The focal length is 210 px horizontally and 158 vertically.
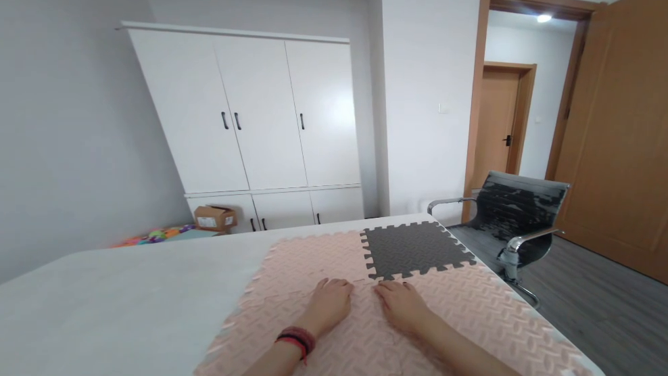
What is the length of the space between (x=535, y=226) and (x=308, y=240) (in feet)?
3.698

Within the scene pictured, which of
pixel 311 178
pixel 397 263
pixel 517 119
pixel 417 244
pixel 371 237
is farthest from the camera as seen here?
pixel 517 119

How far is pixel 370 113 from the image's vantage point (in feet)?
6.176

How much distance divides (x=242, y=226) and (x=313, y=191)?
0.676 metres

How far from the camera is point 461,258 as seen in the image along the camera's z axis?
0.563m

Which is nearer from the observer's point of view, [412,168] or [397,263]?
[397,263]

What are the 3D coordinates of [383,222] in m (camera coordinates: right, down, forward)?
(0.206, 0.191, 0.889)

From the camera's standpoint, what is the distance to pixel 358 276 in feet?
1.898

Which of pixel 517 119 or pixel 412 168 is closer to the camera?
pixel 412 168

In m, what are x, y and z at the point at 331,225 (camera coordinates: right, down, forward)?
(-0.005, 0.211, 0.976)

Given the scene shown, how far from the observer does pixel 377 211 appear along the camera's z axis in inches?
89.35

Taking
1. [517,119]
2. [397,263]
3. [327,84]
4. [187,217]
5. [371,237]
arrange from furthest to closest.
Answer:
[517,119], [187,217], [327,84], [371,237], [397,263]

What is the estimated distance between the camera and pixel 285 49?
1.217 meters

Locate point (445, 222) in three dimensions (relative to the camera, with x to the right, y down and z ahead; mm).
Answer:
(906, 388, 1618)

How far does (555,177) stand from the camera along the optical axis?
4.888 ft

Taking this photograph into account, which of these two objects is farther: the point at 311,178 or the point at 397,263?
the point at 311,178

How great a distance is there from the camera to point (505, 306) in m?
0.393

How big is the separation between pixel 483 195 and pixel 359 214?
980mm

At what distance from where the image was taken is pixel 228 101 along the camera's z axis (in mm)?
1407

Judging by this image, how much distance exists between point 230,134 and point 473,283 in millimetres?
1612

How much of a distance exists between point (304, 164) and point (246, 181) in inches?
17.08

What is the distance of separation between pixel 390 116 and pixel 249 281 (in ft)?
3.934

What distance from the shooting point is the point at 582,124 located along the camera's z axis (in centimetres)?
112.7
